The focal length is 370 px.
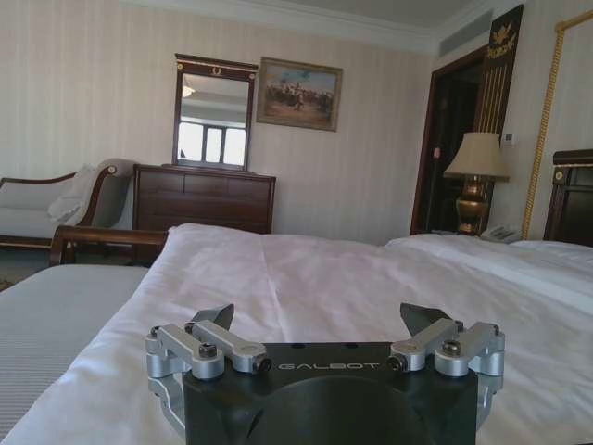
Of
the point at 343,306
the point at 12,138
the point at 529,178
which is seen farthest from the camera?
the point at 12,138

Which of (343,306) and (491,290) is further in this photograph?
(491,290)

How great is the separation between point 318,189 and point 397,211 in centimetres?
89.7

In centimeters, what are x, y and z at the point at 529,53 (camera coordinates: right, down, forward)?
(156.9, -118.7, 247.2)

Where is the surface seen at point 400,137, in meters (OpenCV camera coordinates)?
(1.047, -0.924, 3.755)

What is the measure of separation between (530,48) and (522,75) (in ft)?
0.565

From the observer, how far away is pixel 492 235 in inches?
90.94

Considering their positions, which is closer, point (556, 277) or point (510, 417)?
point (510, 417)

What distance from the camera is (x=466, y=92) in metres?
3.557

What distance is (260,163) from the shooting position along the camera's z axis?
11.598 ft

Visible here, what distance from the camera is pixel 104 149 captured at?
10.701ft

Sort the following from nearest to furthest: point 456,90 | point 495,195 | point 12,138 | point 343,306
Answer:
1. point 343,306
2. point 495,195
3. point 12,138
4. point 456,90

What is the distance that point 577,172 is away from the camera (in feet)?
6.623

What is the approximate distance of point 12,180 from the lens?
10.157 ft

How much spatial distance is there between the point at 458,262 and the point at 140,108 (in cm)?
300.9

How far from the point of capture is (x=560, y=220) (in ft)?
6.861

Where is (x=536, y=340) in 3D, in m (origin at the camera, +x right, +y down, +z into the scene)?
(0.467, 0.223, 0.717)

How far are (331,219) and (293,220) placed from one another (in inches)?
15.47

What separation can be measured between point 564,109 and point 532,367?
7.185 ft

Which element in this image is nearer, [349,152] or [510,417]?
[510,417]

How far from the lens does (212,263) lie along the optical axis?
101.6 cm

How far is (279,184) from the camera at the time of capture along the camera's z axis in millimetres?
3598

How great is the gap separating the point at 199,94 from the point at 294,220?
1.467 metres
